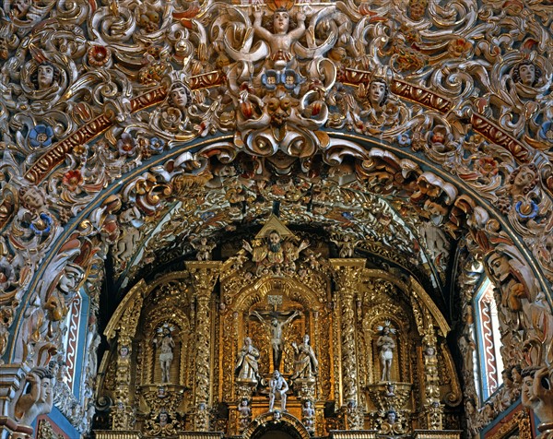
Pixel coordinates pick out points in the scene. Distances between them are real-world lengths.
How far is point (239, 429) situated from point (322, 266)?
3.14 m

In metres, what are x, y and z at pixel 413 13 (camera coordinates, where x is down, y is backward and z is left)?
(-2.59, -10.18, -1.72)

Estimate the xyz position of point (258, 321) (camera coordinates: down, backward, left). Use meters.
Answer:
(1.77, -14.05, 0.31)

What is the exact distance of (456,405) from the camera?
13.2 metres

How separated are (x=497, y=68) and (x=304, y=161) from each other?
2593mm

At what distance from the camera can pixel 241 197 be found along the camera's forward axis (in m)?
12.6

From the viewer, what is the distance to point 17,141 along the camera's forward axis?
9.60 m

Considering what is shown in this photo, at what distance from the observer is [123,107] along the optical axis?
32.1 ft

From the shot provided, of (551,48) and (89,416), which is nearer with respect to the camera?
(551,48)

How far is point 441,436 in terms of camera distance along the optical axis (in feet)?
41.9

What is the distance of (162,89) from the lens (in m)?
9.94

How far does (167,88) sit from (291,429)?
6.09 metres

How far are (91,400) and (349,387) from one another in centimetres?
413

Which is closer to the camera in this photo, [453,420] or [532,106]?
[532,106]

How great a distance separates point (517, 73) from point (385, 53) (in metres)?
1.61

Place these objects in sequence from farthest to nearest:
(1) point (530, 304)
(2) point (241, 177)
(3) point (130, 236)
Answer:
(3) point (130, 236)
(2) point (241, 177)
(1) point (530, 304)

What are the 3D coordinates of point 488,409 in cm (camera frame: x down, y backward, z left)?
(271, -1158, -304)

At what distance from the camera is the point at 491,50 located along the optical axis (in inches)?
390

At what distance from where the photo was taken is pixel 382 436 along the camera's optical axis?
13008 millimetres

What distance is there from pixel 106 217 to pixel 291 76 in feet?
9.34

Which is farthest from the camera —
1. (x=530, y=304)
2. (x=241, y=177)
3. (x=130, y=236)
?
(x=130, y=236)

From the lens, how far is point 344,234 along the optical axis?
1406cm

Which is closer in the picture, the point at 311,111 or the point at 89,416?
the point at 311,111
